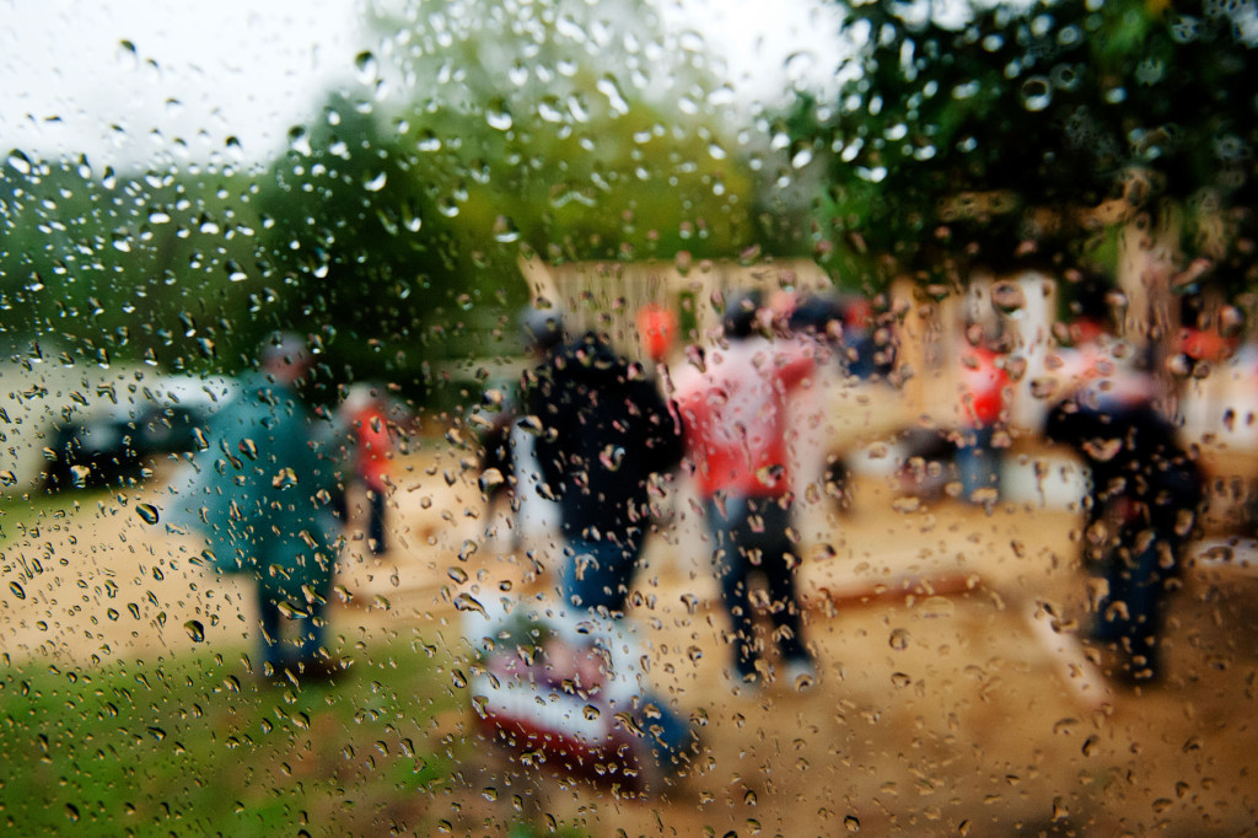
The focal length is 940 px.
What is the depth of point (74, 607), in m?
5.722
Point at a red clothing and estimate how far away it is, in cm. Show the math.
Location: (742, 415)
Endpoints: (725, 490), (758, 337)
Apparent size = √((758 - 725)² + (490 - 337)²) = 157 px
Real size ≈ 68.5 cm
Distance from the camera = focal length × real size / apparent size = 940 × 68.5 / 157 = 410.1 cm
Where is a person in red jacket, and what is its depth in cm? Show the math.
Location: (747, 478)
Endpoints: (736, 301), (758, 682)
Apparent size = √((758 - 736)² + (682 - 301)²) = 382 px
Real size ≈ 166.5 cm
Distance from the camera = focal length × real size / apparent size = 940 × 166.5 / 382 = 409.7 cm
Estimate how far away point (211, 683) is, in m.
5.297
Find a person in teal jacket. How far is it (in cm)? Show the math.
Location: (270, 508)
Endpoints: (263, 347), (291, 673)
Apparent size = √((291 - 263)² + (673 - 347)²) = 327 px
Real size ≈ 174.1 cm
Distance from the camera = focal length × real size / apparent size = 940 × 174.1 / 327 = 500.5 cm
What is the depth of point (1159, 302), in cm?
340.8
